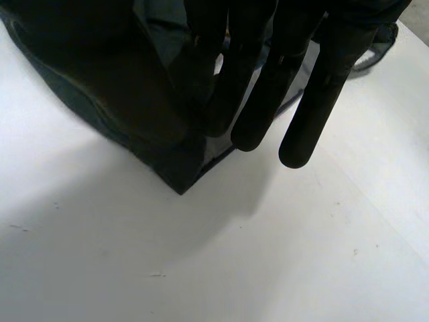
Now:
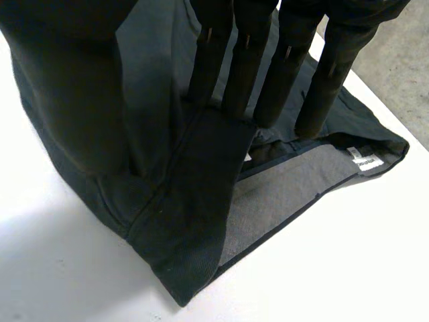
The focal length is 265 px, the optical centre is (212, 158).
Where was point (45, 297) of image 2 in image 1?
[73, 192]
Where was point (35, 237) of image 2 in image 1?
[52, 151]
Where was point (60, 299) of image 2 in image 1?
[86, 192]
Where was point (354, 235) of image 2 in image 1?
[341, 125]
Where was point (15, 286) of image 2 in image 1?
[48, 186]
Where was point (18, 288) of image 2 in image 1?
[51, 187]
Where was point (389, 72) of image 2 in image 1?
out of view
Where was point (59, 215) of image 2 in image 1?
[67, 133]
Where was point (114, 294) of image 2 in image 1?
[128, 186]
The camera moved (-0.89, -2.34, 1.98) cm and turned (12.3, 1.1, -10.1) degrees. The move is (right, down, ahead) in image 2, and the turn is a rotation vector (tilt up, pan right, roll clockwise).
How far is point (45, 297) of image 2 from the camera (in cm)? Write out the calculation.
Match in image 1: (73, 192)
Lens distortion: small
Without the rotation = (73, 192) rotated by (-12.3, -1.1, 10.1) degrees = (51, 225)
Disparity in y = 225 - 297 = -72 px
Pixels from centre = 225 - 158 = 67 px
Depth = (focal length * move down - pixels from centre * move ahead) / disparity = (265 * (-2.34) - 67 * 1.98) / (-72) = (-620.1 - 132.66) / (-72) = -752.76 / (-72) = 10.5 cm
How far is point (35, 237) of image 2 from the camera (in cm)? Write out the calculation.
Match in image 1: (52, 151)
Lens distortion: small
Without the rotation = (52, 151) rotated by (-12.3, -1.1, 10.1) degrees = (43, 179)
Disparity in y = 179 - 237 = -58 px
Pixels from centre = 179 - 158 = 21 px
Depth = (focal length * move down - pixels from centre * move ahead) / disparity = (265 * (-2.34) - 21 * 1.98) / (-58) = (-620.1 - 41.58) / (-58) = -661.68 / (-58) = 11.4 cm
